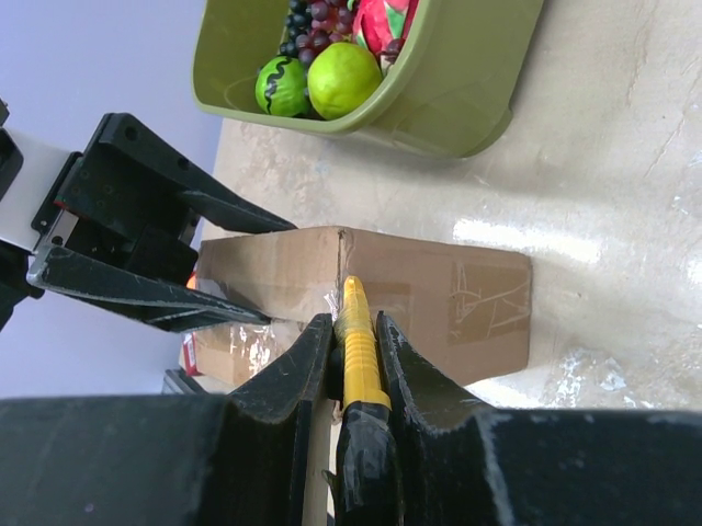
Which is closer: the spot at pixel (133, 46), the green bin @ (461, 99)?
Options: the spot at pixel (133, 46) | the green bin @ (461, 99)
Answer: the green bin @ (461, 99)
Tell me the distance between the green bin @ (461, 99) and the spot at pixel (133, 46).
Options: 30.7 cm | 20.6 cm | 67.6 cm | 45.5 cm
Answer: 67.6 cm
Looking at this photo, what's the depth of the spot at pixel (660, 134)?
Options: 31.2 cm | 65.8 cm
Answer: 31.2 cm
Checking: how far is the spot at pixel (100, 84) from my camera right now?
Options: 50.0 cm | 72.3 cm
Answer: 72.3 cm
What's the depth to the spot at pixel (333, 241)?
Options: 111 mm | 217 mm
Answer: 217 mm
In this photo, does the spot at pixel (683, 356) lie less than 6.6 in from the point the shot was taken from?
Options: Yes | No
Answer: No
